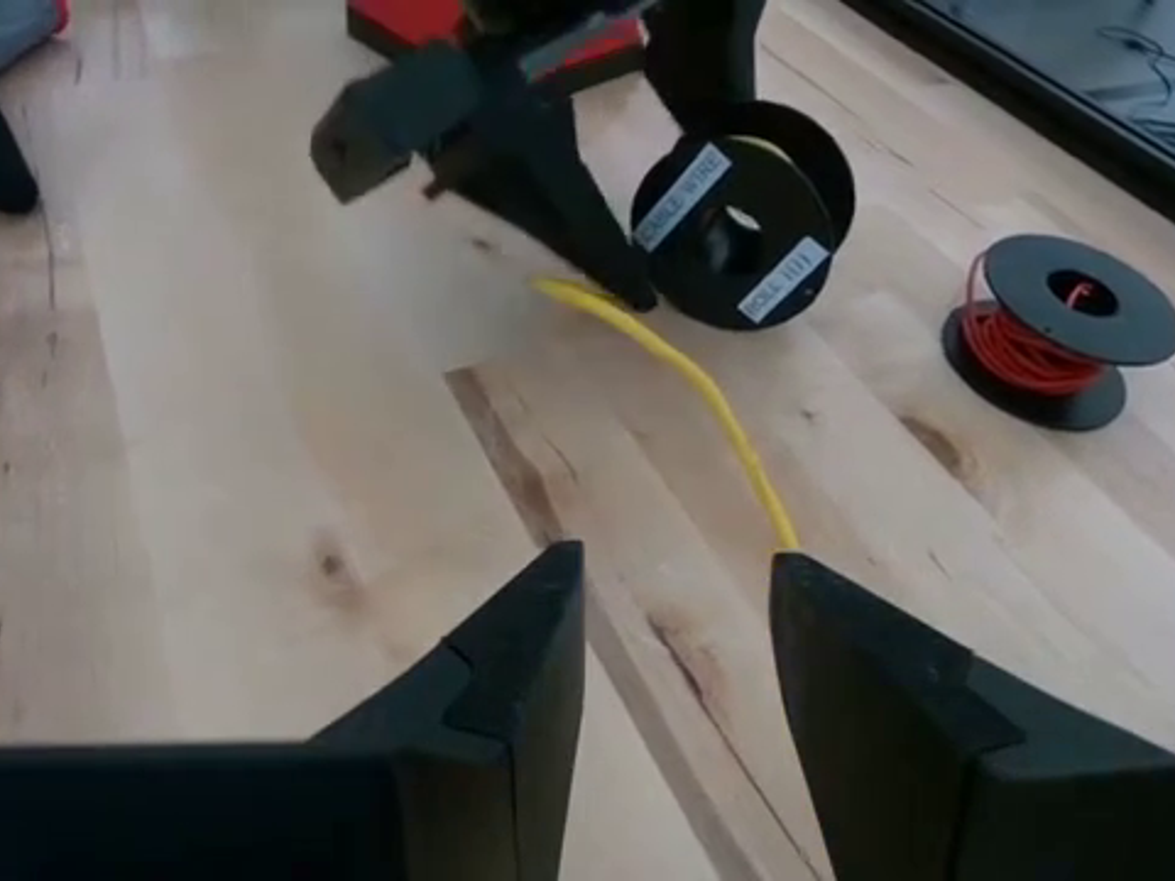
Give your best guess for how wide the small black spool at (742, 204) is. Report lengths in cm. 7.5
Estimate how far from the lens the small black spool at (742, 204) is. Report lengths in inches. 9.7
